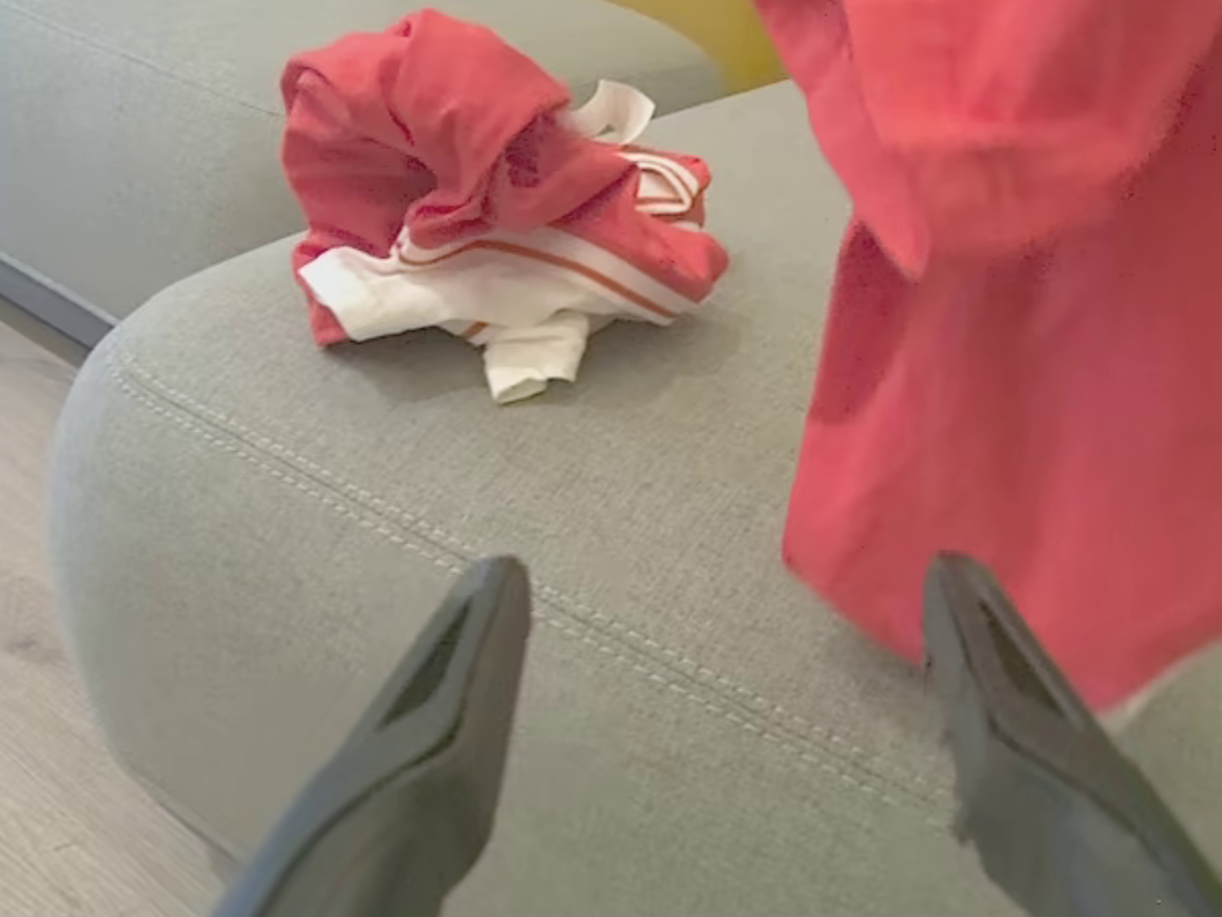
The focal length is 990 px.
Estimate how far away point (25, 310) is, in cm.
102.3
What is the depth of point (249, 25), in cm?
75.3
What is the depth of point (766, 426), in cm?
38.3
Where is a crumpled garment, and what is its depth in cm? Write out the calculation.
Position in the image: (483, 202)
Edge pixels: (283, 146), (714, 285)
Apparent size = √((714 - 283)² + (285 - 146)²) = 453 px
True size ≈ 16.7 cm
Depth = focal length · true size / apparent size = 990 · 16.7 / 453 = 36.5 cm
